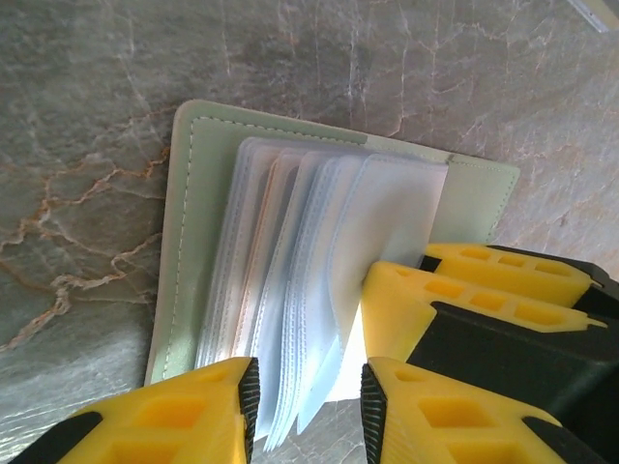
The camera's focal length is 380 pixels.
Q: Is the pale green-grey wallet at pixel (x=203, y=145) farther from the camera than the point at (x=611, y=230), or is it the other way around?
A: The point at (x=611, y=230).
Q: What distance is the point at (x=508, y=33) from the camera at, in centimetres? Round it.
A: 14 cm.
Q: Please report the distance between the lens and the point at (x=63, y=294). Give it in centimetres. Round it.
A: 8 cm.
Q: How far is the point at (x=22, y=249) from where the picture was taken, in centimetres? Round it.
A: 8 cm.
